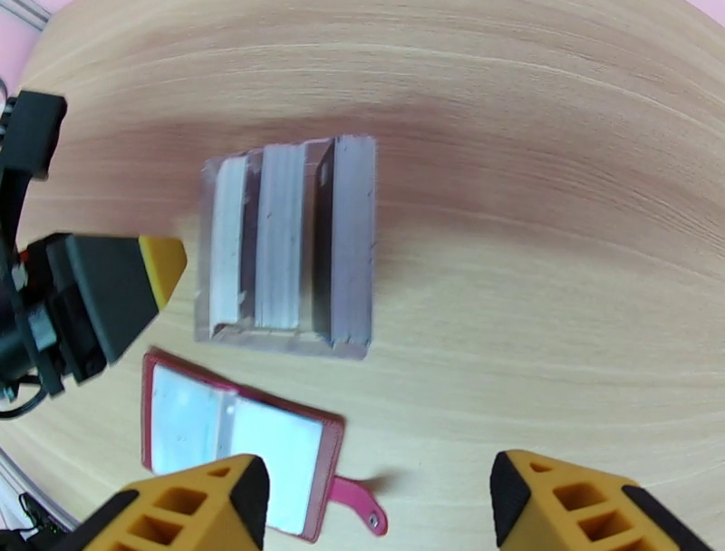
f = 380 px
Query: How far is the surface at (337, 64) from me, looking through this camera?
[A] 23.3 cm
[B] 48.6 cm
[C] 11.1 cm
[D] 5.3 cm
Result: A
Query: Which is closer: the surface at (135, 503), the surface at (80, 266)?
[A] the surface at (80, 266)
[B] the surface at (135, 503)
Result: B
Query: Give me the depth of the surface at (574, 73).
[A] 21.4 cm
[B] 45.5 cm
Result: A
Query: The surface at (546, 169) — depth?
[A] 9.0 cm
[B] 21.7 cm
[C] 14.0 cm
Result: B
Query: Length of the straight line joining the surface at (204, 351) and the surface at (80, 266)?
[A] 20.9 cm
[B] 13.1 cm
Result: B
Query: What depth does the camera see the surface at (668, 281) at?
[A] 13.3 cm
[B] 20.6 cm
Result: B
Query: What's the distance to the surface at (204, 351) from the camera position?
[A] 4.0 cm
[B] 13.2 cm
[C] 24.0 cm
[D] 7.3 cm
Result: C
